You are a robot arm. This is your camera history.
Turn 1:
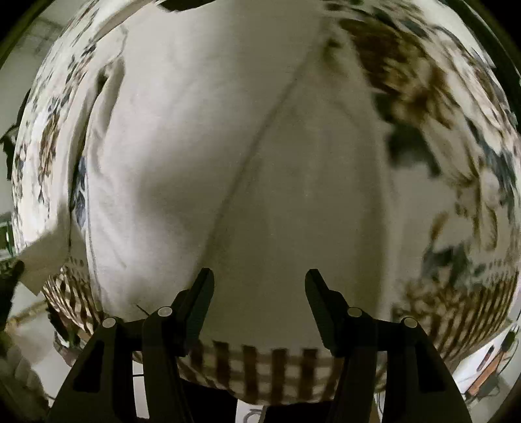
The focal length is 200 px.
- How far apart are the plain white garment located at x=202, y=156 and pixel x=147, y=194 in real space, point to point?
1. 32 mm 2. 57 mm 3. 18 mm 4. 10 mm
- 2
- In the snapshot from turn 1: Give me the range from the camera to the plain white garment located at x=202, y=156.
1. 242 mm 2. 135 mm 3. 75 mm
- 2
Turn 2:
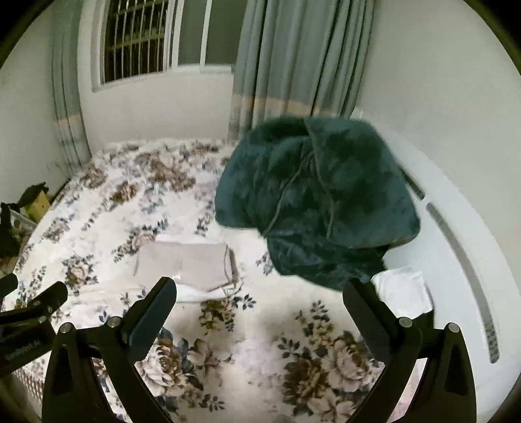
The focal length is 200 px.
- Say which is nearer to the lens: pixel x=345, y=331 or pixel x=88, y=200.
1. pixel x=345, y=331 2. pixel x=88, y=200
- 1
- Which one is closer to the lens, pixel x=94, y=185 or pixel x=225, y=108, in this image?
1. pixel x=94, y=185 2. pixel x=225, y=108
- 1
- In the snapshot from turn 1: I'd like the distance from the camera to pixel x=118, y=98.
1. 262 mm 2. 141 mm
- 2
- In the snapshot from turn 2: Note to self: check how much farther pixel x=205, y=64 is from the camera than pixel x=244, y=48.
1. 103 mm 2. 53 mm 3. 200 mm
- 3
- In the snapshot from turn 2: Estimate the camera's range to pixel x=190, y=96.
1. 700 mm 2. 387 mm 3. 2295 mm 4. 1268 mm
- 4
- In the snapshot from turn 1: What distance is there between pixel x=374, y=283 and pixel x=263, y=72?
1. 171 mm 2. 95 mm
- 1
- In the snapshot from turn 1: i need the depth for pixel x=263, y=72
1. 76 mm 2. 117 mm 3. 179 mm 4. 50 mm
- 2
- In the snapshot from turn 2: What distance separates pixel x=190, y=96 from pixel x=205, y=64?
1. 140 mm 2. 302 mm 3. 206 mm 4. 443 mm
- 2
